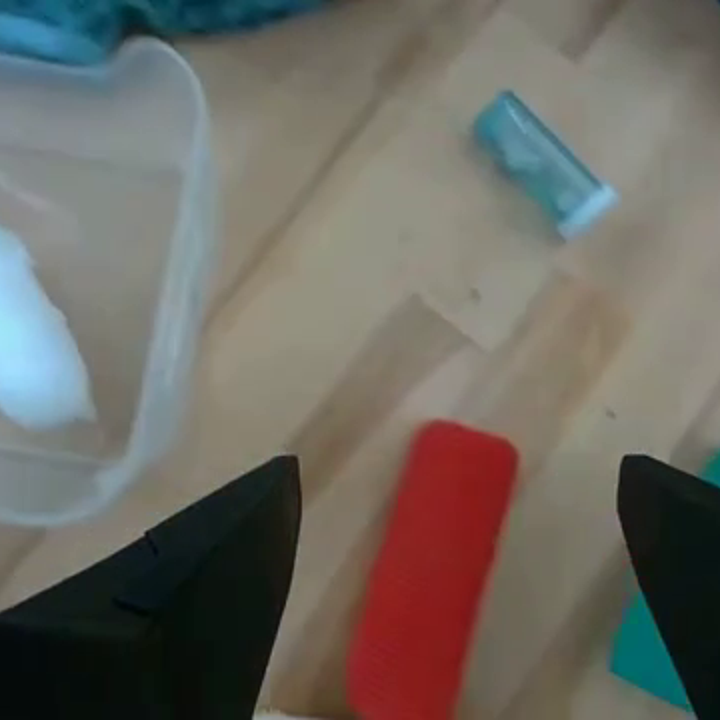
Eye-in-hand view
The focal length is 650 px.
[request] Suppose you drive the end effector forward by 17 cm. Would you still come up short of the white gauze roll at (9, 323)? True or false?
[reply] False.
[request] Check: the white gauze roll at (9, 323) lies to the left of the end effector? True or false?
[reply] True.
